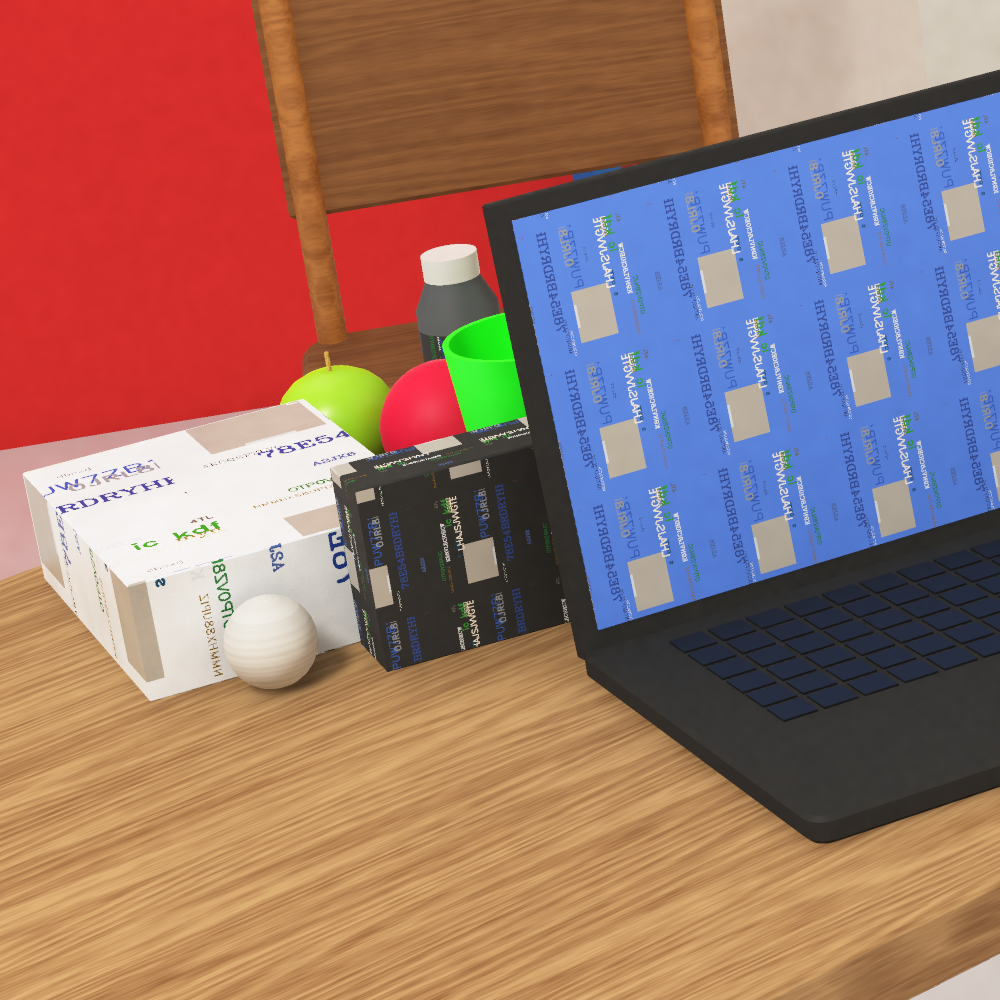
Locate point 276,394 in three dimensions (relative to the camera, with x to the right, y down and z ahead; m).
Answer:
(-0.289, -0.137, 4.770)

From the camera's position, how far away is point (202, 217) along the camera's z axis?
468.5 centimetres

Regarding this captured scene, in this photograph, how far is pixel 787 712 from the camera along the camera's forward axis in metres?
1.52

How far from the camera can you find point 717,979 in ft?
4.40

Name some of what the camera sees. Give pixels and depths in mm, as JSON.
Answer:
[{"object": "box", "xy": [198, 539], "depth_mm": 1696}]

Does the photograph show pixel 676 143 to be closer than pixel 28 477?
No

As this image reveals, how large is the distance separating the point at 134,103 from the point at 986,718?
3.26 m

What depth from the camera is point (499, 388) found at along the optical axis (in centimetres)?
172.5

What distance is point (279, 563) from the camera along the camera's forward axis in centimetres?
167.7

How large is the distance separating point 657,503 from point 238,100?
3084mm

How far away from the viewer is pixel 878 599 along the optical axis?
1.62 m

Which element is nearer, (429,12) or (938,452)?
(938,452)

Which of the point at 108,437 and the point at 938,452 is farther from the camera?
the point at 108,437

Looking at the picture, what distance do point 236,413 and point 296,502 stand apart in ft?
10.03

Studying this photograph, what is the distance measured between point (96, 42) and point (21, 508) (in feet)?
1.94

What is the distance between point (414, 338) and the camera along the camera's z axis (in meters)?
3.39

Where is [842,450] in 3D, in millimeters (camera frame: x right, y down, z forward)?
(154, -22, 1651)

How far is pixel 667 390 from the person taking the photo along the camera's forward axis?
161.6 centimetres
